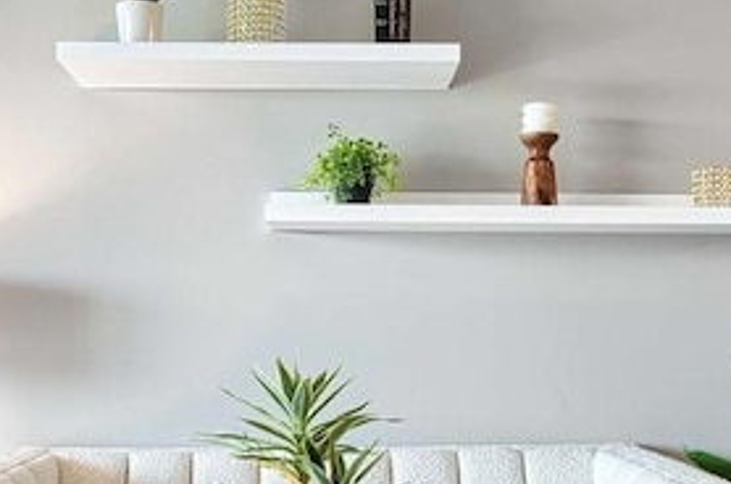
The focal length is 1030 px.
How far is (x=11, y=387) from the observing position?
2.63 m

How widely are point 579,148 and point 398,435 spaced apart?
0.87 m

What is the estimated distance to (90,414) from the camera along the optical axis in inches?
103

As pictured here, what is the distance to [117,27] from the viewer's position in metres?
2.71

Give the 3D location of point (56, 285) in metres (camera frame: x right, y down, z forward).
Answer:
(-0.79, 0.11, 2.66)

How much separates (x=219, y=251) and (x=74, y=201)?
15.3 inches

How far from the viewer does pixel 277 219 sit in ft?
8.28

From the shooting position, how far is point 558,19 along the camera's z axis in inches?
107

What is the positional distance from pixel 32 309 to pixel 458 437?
114 cm

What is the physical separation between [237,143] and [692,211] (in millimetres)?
1143

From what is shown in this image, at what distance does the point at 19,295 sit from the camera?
266 cm

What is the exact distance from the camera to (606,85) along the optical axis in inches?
106

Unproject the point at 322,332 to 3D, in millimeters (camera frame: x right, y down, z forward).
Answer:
(-110, 234, 2641)

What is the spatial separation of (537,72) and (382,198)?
53 cm

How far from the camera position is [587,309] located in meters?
2.64

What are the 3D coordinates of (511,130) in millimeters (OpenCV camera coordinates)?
(376, -283, 2682)

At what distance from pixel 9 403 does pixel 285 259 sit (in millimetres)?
792

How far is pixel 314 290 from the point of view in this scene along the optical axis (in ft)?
8.71
